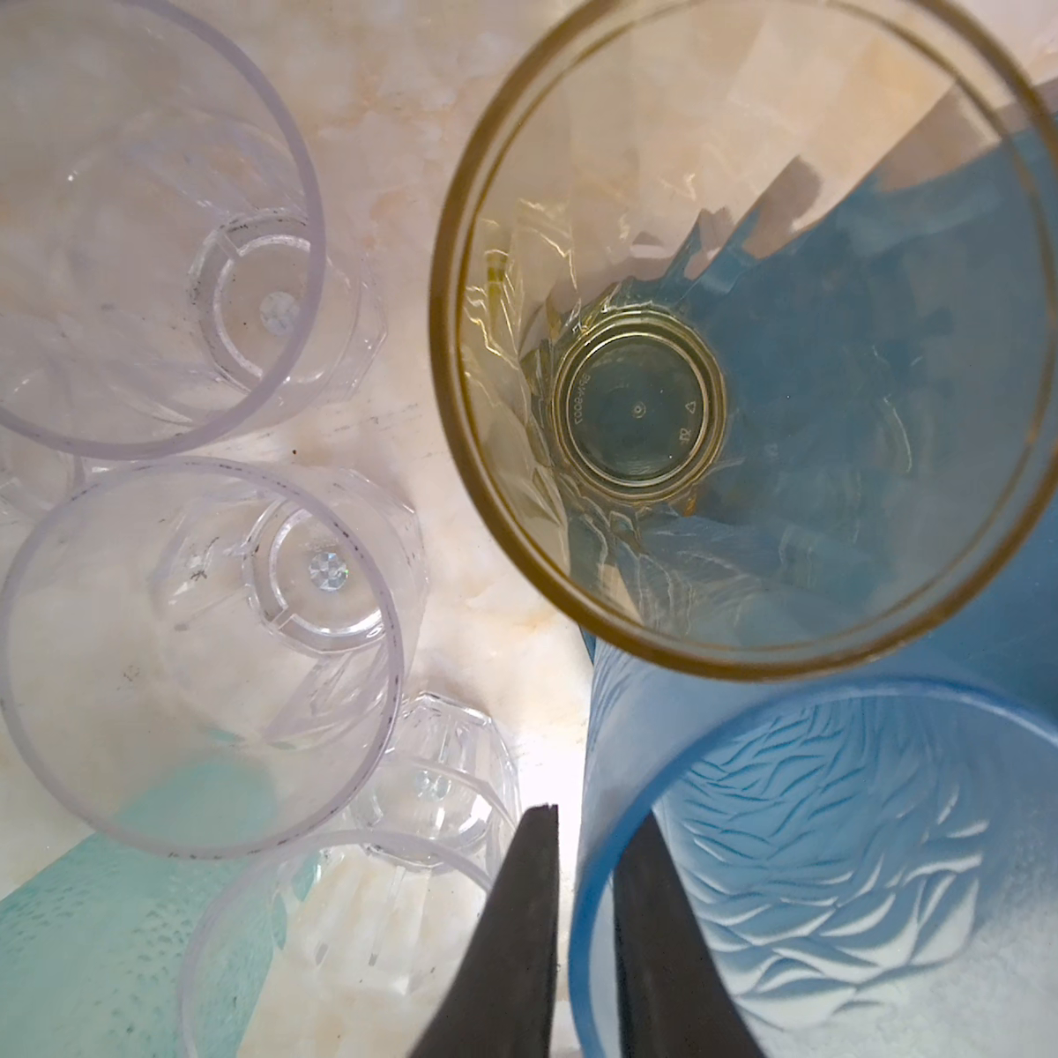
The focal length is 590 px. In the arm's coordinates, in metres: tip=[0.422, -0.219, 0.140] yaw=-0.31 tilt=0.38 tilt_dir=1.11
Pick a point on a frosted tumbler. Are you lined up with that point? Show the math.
Frosted tumbler: pixel (245, 666)
Spot straight below the gripper: (554, 616)
Error right in the picture ≈ -0.112 m
Error up in the picture ≈ -0.015 m
Picture right, in the arm's axes = (cos(yaw), sin(yaw)) = (cos(-0.31), sin(-0.31)) = (0.952, -0.305)
Picture up, in the arm's axes = (-sin(yaw), cos(yaw)) = (0.305, 0.952)
Move = error right · picture right + error up · picture up = -0.112 · (0.952, -0.305) + (-0.015) · (0.305, 0.952) = (-0.111, 0.020) m
New position = tip + move = (0.422, -0.219) + (-0.111, 0.020) = (0.311, -0.199) m
Length of the move = √((-0.111)² + 0.020²) = 0.113 m
Lined up (within 0.02 m)? 0.113 ≥ 0.02, so no
